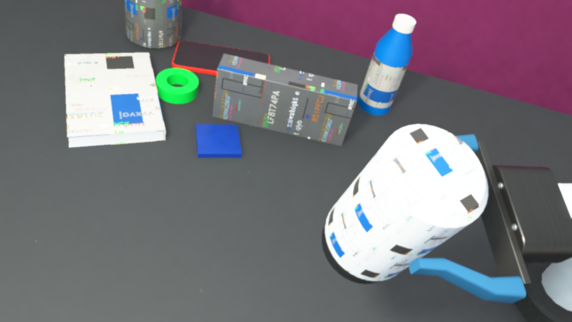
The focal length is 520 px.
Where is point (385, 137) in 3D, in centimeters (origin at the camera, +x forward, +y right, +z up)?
(79.7, 15.2, 3.6)

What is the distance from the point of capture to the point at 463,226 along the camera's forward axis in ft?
1.037

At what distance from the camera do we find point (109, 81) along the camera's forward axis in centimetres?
74.5

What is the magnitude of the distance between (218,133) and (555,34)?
0.845m

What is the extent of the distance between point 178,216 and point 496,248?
36.8 centimetres

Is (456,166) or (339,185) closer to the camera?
(456,166)

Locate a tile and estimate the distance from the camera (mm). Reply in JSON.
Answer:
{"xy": [218, 141], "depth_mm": 715}

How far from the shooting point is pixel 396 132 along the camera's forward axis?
33.5 cm

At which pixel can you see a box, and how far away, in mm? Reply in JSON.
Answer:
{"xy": [283, 99], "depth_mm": 720}

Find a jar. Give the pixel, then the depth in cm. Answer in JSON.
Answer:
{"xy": [404, 204], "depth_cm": 31.0}

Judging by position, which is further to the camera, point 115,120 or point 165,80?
point 165,80

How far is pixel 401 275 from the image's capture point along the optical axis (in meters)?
0.622

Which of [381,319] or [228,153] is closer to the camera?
[381,319]

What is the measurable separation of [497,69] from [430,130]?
1.011m

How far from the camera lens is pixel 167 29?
82.7cm

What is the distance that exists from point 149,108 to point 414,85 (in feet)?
1.498

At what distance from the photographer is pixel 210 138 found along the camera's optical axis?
71.6cm

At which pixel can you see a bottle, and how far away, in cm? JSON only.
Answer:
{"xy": [387, 67], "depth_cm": 76.7}

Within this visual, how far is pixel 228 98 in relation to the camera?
2.401 feet

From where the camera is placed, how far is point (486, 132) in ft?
2.787

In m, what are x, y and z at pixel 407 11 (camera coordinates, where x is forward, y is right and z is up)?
(1.194, 0.278, 0.340)
